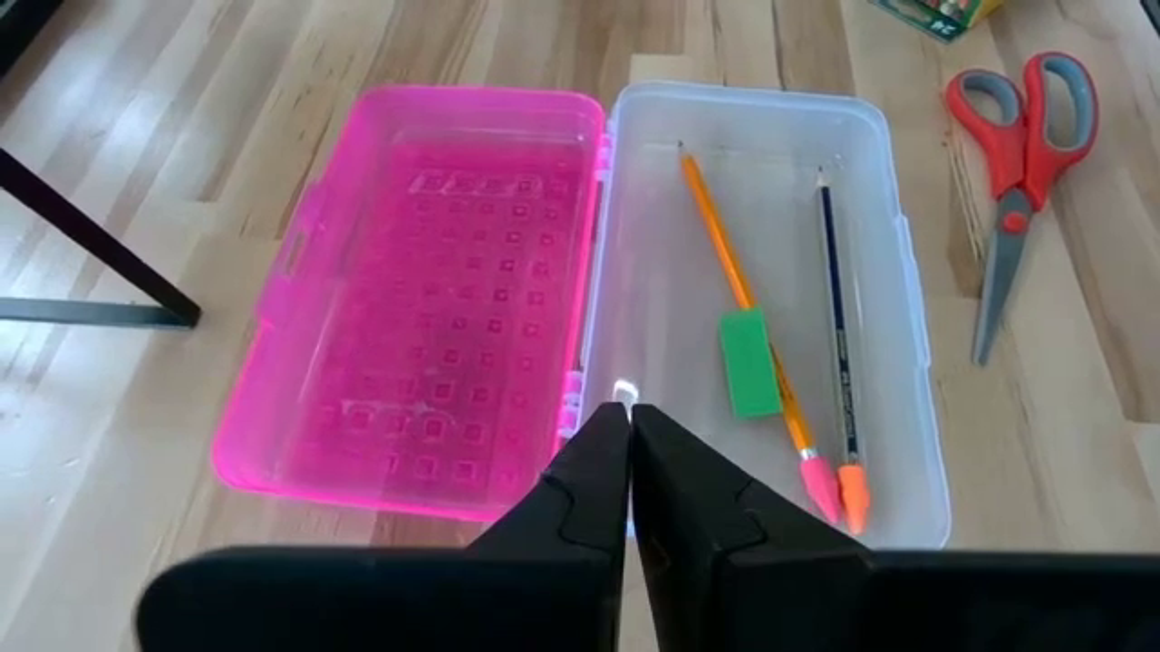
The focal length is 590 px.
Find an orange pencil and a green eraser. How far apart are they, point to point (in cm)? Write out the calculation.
Orange pencil: pixel (820, 480), depth ≈ 23.2 cm
Green eraser: pixel (751, 377), depth ≈ 24.8 cm
Offset in the image plane ≈ 4.6 cm
Depth offset = 24.8 − 23.2 = 1.6 cm
Straight-line distance = √(offset in the image plane² + depth offset²) = √(4.6² + 1.6²) = 4.9 cm
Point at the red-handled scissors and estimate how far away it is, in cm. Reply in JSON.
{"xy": [1028, 160], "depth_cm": 29.5}
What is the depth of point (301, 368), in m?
0.27
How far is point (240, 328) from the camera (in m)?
0.28
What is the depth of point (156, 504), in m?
0.25
